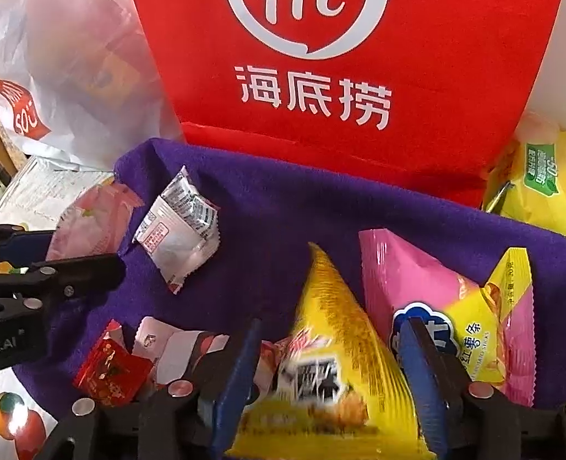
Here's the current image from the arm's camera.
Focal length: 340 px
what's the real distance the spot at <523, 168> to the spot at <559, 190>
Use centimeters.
3 cm.

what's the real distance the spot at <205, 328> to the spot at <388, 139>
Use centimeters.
15 cm.

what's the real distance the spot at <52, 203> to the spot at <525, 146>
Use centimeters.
42 cm.

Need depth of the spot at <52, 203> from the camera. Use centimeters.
29 cm.

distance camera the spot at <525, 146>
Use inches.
7 in.

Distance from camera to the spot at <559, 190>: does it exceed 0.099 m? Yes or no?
Yes.

